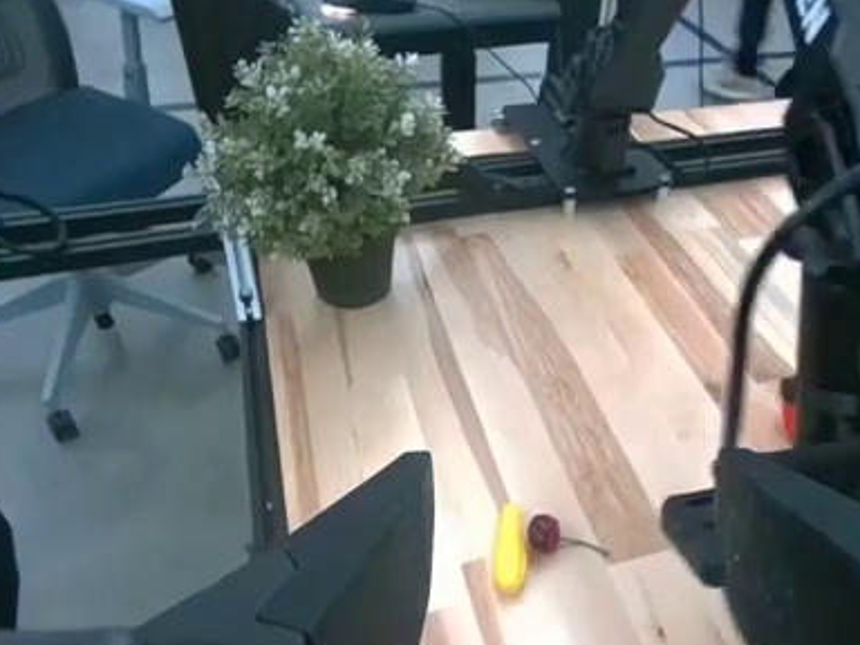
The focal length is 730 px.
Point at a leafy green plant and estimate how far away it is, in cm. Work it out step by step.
Position in the image: (330, 142)
Opposite edges: (266, 251), (380, 55)
Apparent span = √((380 - 266)² + (251 - 55)²) = 227 px
Physical span ≈ 15.8 cm
Depth = focal length · physical span / apparent span = 730 · 15.8 / 227 = 50.8 cm
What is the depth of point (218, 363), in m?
1.798
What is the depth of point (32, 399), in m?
1.688
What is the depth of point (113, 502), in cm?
148.8
